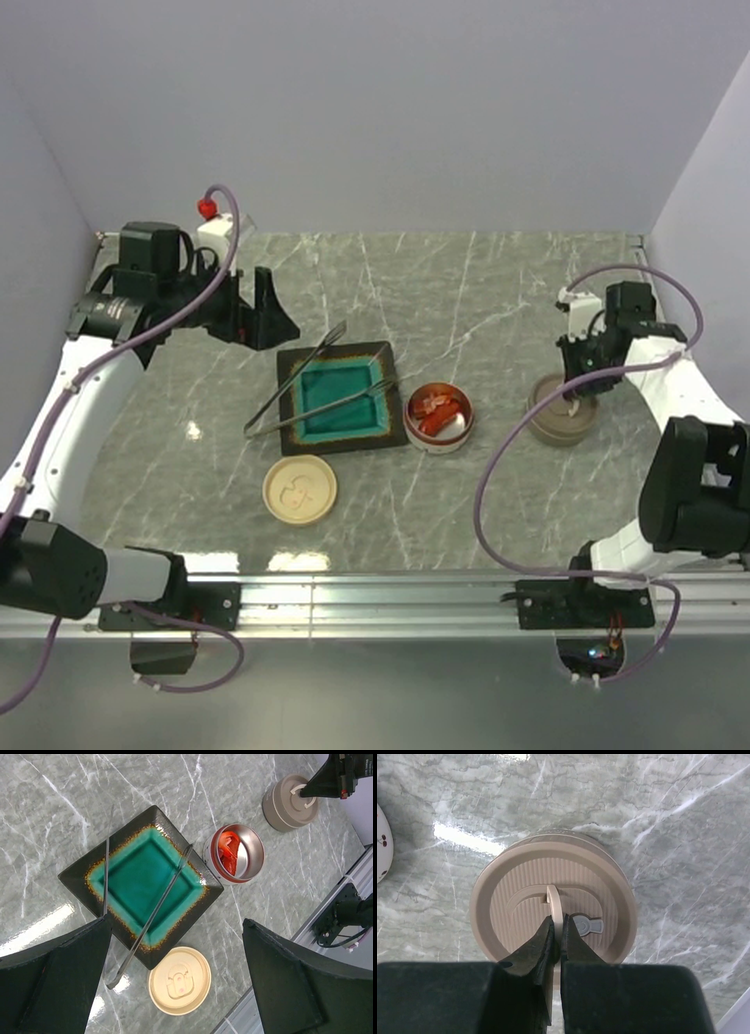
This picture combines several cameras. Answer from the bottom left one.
the red food at <228, 850> less than 20 centimeters from the end effector fingertips
[1] Yes [2] No
[2] No
Relative to my gripper, is the teal tray at <73, 876> on the left or the right?
[1] right [2] left
[2] left
How far laterally do the gripper fingers have to travel to be aligned with the small round tin at <251, 853>?
[1] 14.1 centimeters left [2] 14.1 centimeters right
[2] 14.1 centimeters right
If we only count the gripper's forward direction, how far is the small round tin at <251, 853> from the fingertips?
[1] 62.1 centimeters [2] 29.2 centimeters [3] 132.3 centimeters
[2] 29.2 centimeters
How far from the camera would you say the teal tray at <73, 876> is?
[1] 20.0 centimeters [2] 34.4 centimeters [3] 59.1 centimeters
[2] 34.4 centimeters
